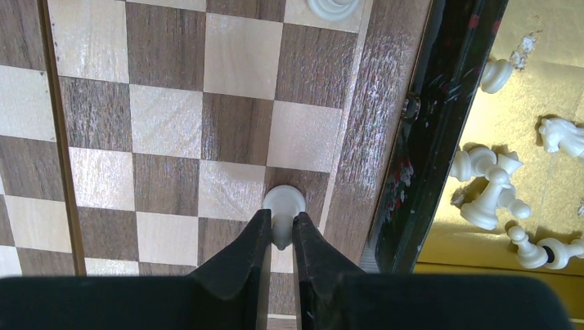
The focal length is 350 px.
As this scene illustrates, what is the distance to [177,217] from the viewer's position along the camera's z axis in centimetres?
17.1

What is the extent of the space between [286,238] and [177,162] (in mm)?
61

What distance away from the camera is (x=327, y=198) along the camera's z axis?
0.170m

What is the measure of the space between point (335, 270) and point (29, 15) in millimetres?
145

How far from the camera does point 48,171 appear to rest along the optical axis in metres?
0.159

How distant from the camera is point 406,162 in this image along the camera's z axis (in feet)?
0.543

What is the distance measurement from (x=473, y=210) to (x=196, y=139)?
0.146m

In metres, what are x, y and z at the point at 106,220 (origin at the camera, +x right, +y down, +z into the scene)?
(-0.090, 0.027, 0.170)

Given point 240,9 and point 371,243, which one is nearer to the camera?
point 240,9

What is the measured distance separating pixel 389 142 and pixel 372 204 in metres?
0.032

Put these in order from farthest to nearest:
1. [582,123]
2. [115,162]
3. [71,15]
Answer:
[582,123], [115,162], [71,15]

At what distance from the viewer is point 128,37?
13.7 cm

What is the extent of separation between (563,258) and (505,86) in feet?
0.346

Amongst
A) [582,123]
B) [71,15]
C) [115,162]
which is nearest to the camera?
[71,15]

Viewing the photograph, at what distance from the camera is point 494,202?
0.185m

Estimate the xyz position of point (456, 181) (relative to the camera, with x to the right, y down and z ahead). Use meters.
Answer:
(0.090, 0.009, 0.194)

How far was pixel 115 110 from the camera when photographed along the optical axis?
148mm

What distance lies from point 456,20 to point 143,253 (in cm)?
17.6

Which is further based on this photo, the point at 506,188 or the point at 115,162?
the point at 506,188

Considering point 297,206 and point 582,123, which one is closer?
point 297,206

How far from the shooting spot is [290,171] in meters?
0.163

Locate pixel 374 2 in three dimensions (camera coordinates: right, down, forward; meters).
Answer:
(0.031, -0.062, 0.136)

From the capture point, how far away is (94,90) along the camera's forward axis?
0.145 meters
